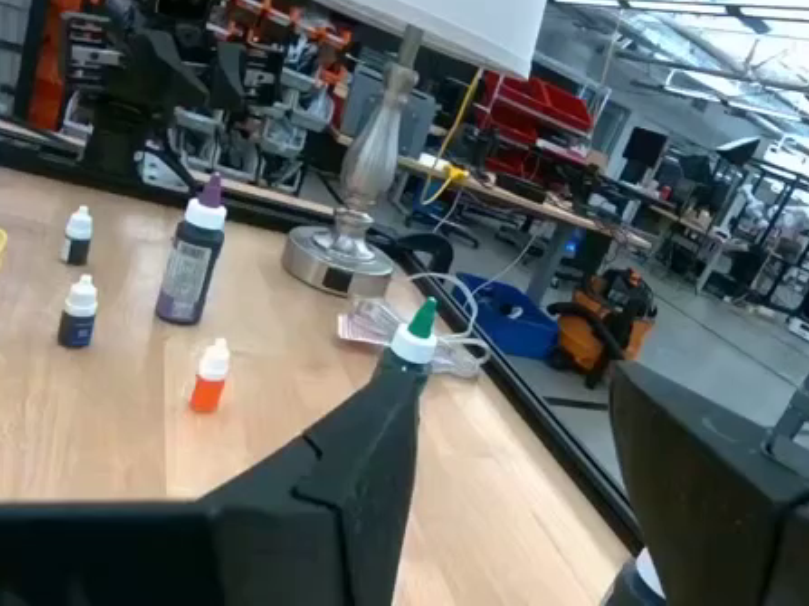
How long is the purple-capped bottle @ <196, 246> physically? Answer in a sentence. At full length, the purple-capped bottle @ <196, 246> measures close to 4.7 in.
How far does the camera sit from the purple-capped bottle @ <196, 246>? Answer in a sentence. In this image, the depth of the purple-capped bottle @ <196, 246> is roughly 17.0 in.
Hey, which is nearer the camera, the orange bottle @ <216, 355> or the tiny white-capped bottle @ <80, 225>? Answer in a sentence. For the orange bottle @ <216, 355> versus the tiny white-capped bottle @ <80, 225>, closer to the camera is the orange bottle.
